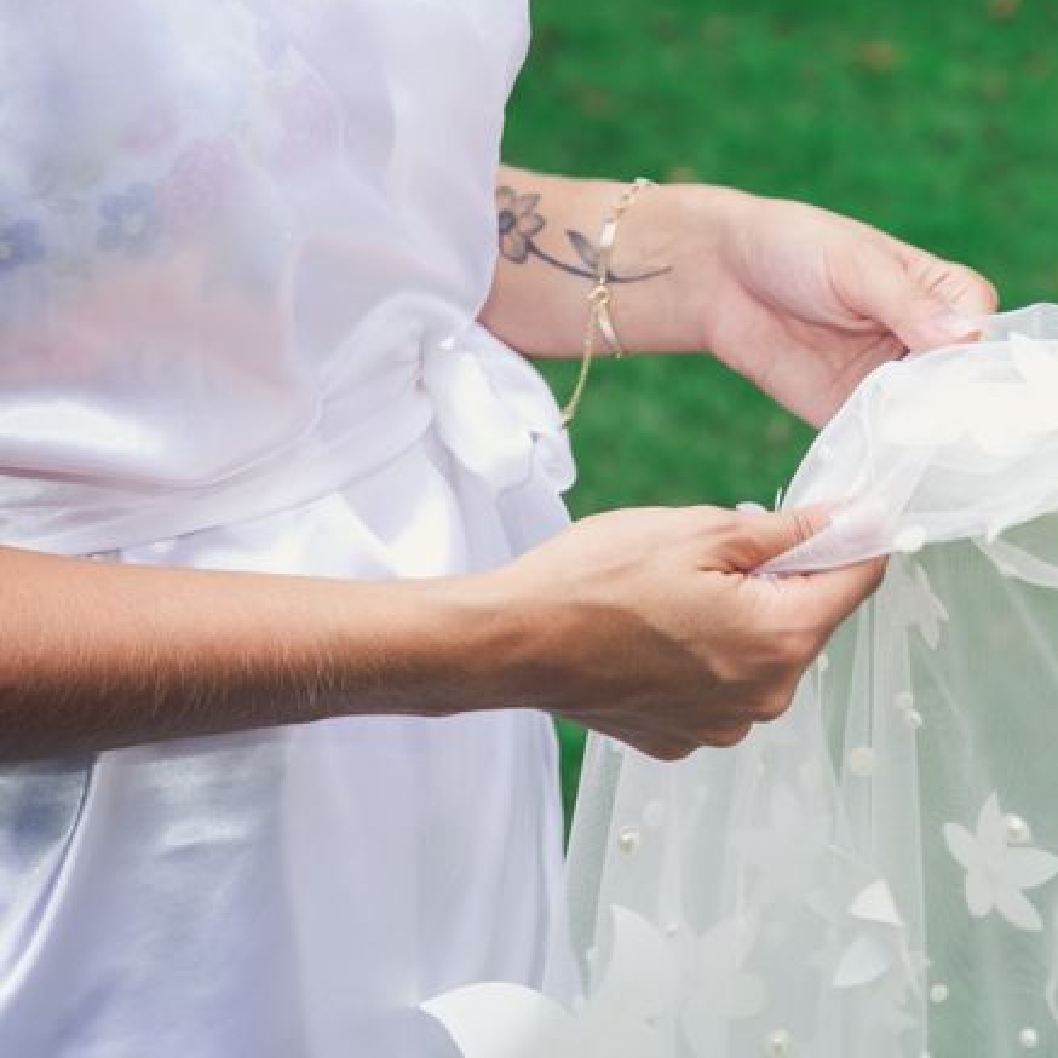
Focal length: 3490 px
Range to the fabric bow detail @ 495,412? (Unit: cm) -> Roughly 121.5 centimetres.
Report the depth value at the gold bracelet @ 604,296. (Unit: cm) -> 129.6 centimetres.
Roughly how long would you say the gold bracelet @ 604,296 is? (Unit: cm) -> About 9.3 centimetres, I think.
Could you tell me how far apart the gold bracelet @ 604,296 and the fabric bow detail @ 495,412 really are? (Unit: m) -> roughly 0.099 metres
